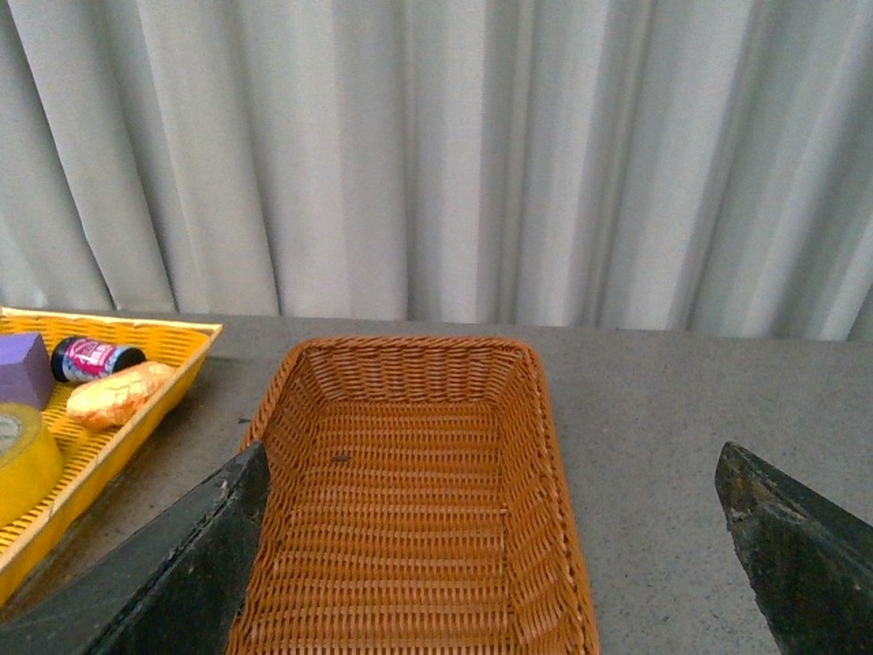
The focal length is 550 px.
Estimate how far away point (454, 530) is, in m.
0.41
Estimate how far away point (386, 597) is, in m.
0.36
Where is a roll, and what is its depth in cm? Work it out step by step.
Position in the image: (32, 464)
Edges: (31, 408), (31, 508)
Size in the image = 508 - 408 = 100 px
Real size: about 8.1 cm
Depth = focal length * real size / size in the image = 550 * 8.1 / 100 = 44.5 cm
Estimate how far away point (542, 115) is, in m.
0.61
